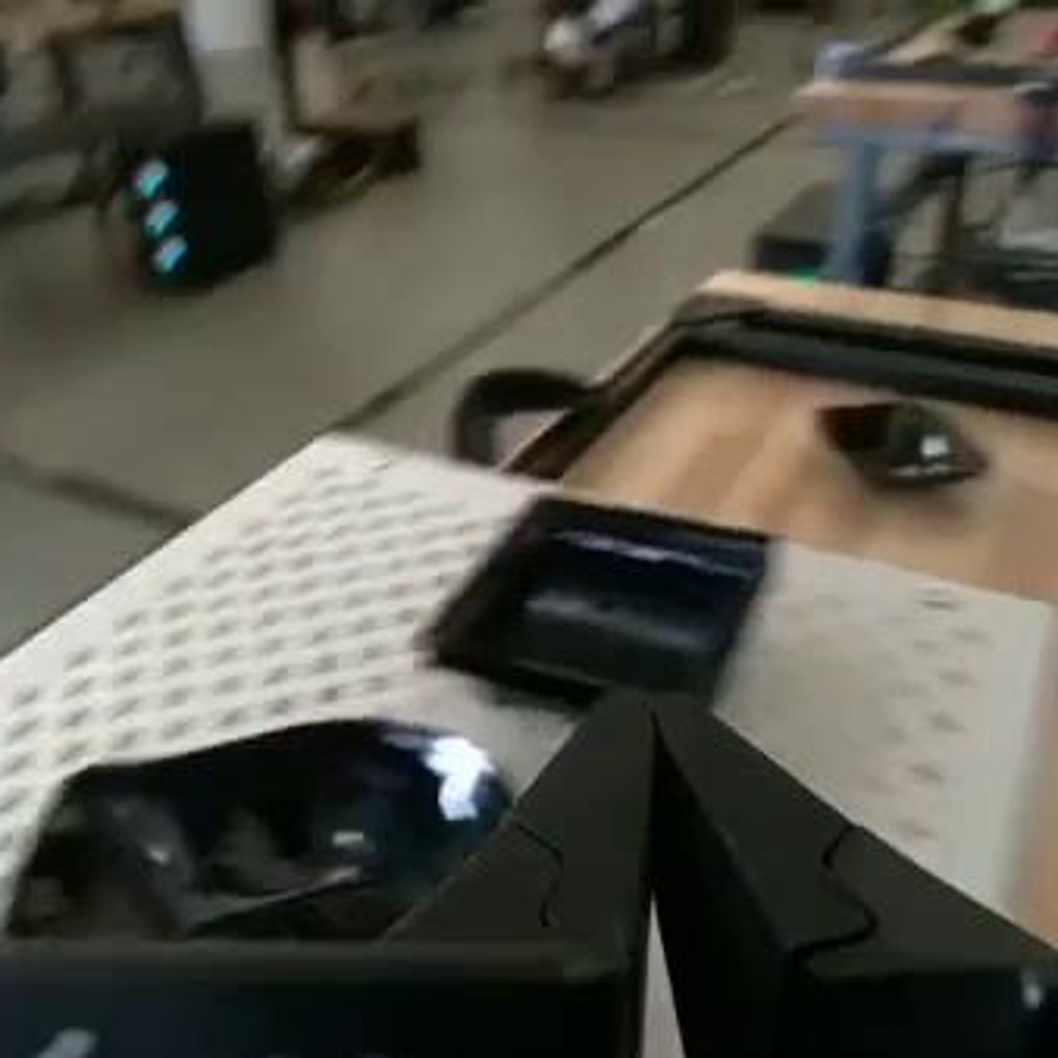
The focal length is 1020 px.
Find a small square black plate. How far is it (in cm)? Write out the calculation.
Position in the image: (602, 605)
Edge pixels: (472, 580), (736, 633)
Span in the image = √((736 − 472)² + (633 − 580)²) = 269 px
Actual span ≈ 6.2 cm
Distance = focal length × actual span ÷ span in the image = 1020 × 6.2 ÷ 269 = 23.5 cm
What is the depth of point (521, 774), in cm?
21.1
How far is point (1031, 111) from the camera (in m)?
1.48
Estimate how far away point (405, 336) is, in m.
3.05
